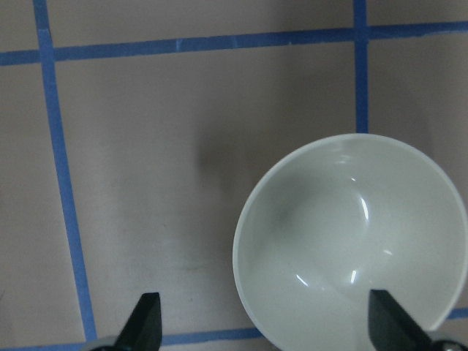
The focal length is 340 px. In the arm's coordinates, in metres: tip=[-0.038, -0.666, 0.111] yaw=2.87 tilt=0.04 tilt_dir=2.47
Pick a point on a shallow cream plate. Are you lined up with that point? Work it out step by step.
Shallow cream plate: pixel (356, 213)
Going straight down, the gripper lands at: (246, 229)
Offset right in the picture ≈ 0.089 m
Offset up in the picture ≈ 0.010 m
Picture right, in the arm's axes = (cos(yaw), sin(yaw)) = (cos(2.87), sin(2.87)) = (-0.963, 0.268)
Picture up, in the arm's axes = (-sin(yaw), cos(yaw)) = (-0.268, -0.963)
Move = offset right × picture right + offset up × picture up = 0.089 × (-0.963, 0.268) + 0.010 × (-0.268, -0.963) = (-0.088, 0.014) m
Goal = tip + move = (-0.038, -0.666) + (-0.088, 0.014) = (-0.126, -0.652) m
Length of the move = √((-0.088)² + 0.014²) = 0.089 m
Lined up (within 0.02 m)? 0.089 ≥ 0.02, so no
